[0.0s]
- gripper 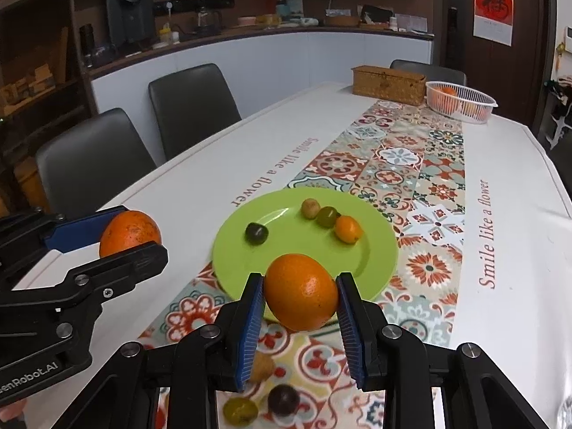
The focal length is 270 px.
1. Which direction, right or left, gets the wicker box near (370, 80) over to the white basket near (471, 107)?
right
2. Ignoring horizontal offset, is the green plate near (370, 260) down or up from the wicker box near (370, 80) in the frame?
down
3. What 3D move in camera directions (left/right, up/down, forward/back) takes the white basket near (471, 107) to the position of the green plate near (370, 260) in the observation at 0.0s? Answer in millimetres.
left by 443, down by 366, back by 375
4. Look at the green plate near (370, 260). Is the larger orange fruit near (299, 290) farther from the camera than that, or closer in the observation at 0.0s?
closer
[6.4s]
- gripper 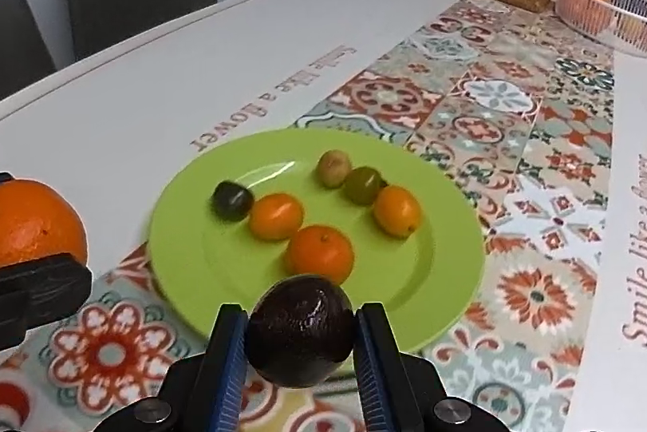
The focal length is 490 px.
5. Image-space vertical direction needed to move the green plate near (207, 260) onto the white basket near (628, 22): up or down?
up
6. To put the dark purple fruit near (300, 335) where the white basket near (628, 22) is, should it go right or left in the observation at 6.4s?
right
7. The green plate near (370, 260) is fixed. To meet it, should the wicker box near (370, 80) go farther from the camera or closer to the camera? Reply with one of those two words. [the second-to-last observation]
closer
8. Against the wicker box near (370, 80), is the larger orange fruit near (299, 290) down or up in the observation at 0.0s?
down
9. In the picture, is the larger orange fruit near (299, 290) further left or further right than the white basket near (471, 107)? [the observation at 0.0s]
left
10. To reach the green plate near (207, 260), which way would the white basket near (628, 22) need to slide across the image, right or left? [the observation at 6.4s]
left
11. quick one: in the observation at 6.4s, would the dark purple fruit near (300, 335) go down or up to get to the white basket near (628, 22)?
up
